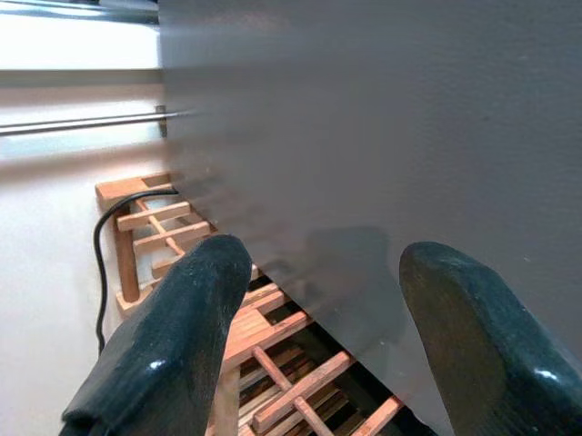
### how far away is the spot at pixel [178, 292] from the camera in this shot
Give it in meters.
0.066

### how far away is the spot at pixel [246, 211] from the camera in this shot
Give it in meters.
0.343

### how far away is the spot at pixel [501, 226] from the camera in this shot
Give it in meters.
0.165

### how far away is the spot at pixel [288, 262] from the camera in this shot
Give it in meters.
0.310

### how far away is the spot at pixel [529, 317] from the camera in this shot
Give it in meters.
0.063

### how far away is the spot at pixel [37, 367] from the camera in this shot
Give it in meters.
0.505

